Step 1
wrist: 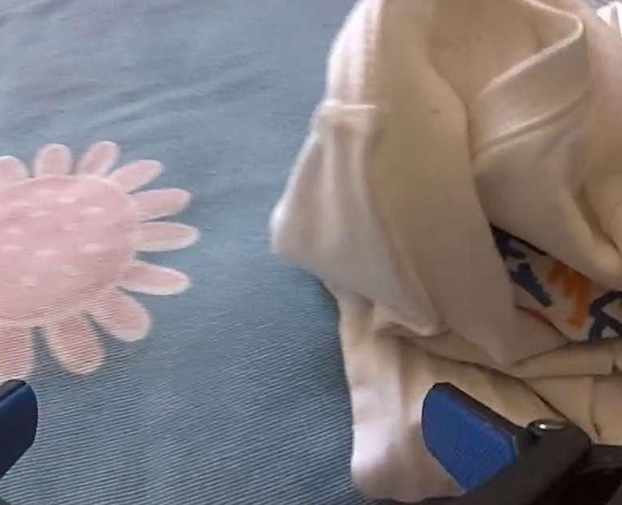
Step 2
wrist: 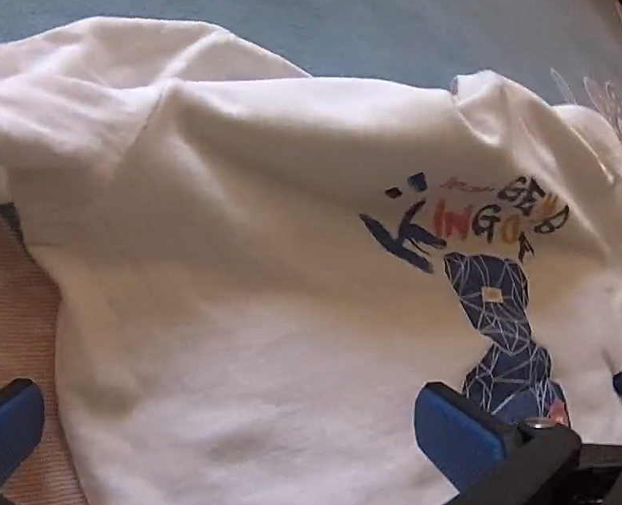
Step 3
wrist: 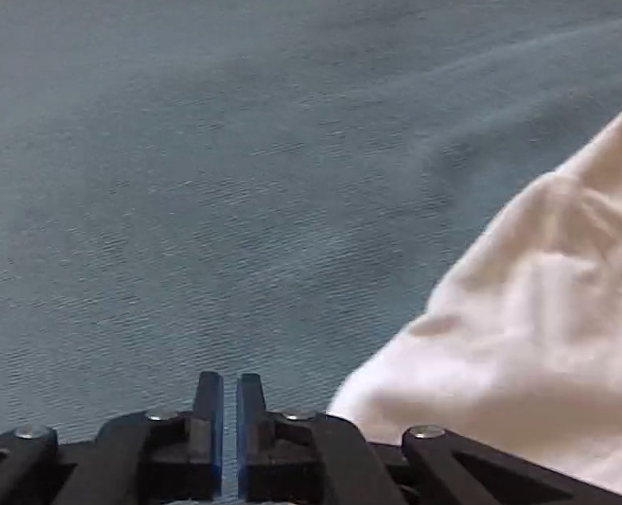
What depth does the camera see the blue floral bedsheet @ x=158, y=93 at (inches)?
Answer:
9.6
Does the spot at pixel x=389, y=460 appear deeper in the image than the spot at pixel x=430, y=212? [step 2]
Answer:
nope
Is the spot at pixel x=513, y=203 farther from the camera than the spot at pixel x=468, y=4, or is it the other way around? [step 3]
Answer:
spot at pixel x=468, y=4
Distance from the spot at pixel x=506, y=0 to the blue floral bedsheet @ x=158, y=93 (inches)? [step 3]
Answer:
6.5
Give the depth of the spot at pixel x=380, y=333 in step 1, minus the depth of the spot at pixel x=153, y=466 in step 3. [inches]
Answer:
3.8
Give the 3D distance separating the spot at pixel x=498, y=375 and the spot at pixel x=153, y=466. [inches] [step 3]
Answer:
4.5
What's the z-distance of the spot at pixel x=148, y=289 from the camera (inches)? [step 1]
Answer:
9.0
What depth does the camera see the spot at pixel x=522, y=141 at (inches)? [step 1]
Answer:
6.3
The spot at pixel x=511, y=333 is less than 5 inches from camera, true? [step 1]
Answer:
nope
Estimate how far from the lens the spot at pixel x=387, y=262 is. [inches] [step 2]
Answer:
9.8
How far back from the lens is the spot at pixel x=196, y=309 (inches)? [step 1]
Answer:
8.8
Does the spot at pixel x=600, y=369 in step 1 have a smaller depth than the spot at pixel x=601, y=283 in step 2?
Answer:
yep
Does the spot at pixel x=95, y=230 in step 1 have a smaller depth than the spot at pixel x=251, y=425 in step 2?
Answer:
nope
